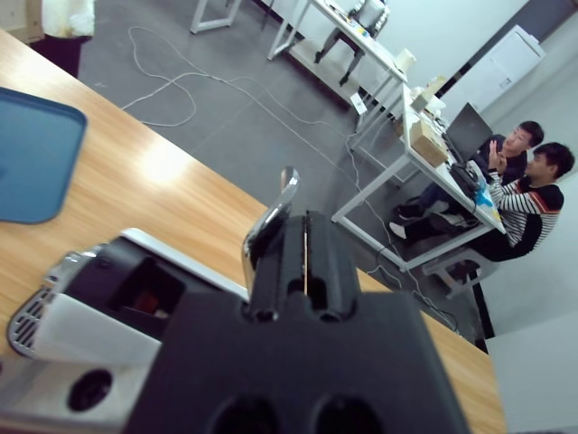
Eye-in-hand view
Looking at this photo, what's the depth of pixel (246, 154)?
Around 184.5 centimetres.

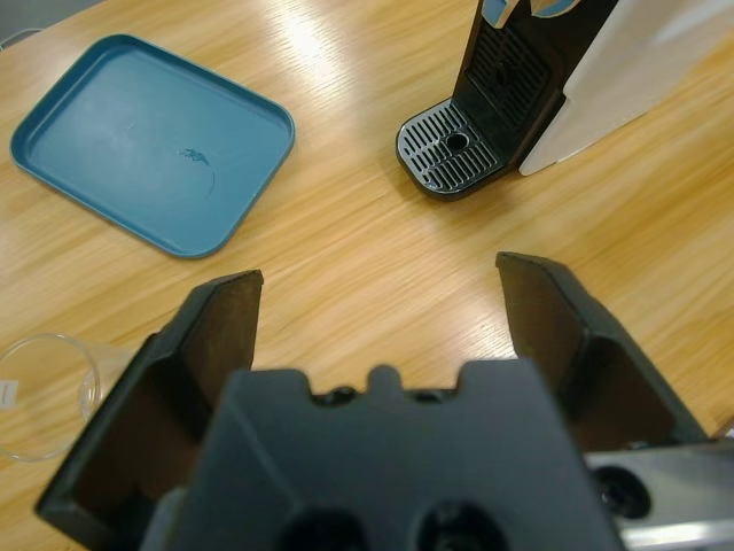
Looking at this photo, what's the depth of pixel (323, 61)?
Around 34.5 centimetres.

